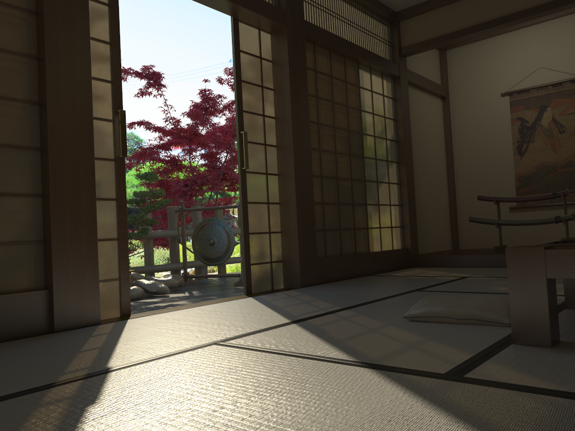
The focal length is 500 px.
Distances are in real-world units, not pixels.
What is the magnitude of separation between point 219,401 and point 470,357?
0.85 meters

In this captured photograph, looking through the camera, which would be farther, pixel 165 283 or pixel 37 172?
pixel 165 283

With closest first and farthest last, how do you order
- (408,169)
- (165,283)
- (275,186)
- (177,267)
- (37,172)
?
(37,172)
(275,186)
(165,283)
(408,169)
(177,267)

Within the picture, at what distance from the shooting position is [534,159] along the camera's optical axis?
6.18 meters

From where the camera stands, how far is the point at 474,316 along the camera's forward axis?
220 centimetres

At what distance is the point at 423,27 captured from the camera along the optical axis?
570 cm

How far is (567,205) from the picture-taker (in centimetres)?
594

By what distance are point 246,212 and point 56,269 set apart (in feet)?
5.45

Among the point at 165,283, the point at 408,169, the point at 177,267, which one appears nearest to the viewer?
the point at 165,283

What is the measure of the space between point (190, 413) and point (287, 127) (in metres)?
3.24

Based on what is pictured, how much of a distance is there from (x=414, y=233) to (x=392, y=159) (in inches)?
35.1

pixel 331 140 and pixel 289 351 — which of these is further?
pixel 331 140

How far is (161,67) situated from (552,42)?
24.2 ft

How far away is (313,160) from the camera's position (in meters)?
4.56

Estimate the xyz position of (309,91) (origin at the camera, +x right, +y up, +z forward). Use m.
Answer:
(0.20, 1.14, 4.58)

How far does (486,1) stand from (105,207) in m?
4.46

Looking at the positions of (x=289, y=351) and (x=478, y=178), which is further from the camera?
(x=478, y=178)

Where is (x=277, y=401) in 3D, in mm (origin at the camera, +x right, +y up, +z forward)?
(-26, -492, 1316)

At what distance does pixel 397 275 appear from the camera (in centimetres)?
475

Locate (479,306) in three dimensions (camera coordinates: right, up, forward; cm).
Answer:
(87, -41, 226)

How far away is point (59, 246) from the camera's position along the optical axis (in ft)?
8.67

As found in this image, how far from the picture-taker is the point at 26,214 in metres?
2.62

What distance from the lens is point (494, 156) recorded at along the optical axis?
6.51 metres
